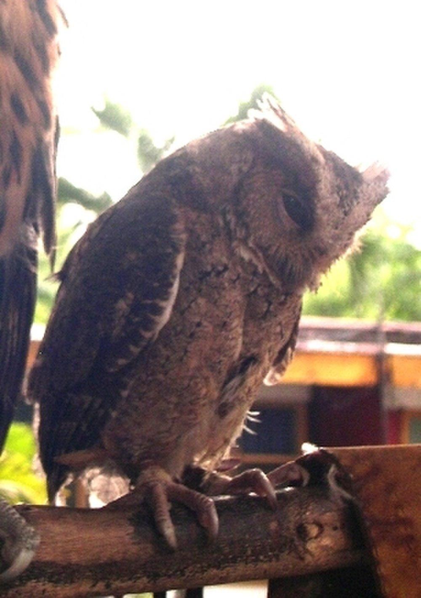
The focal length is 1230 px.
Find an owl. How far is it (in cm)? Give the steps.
Position in the image: (190, 308)
Opposite edges: (50, 498), (298, 129)
Apparent span = √((298 − 50)² + (498 − 129)²) = 445 px
True span ≈ 20.0 cm
Distance = focal length × true span ÷ apparent span = 1230 × 20.0 ÷ 445 = 55.3 cm
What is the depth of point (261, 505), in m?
0.489
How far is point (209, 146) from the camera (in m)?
0.566
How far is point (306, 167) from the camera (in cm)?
54.4
